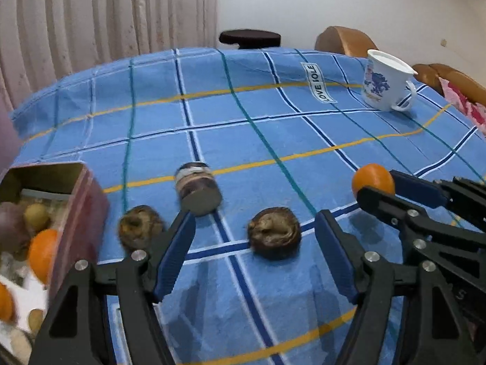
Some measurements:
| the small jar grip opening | 32 millimetres |
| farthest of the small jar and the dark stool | the dark stool |
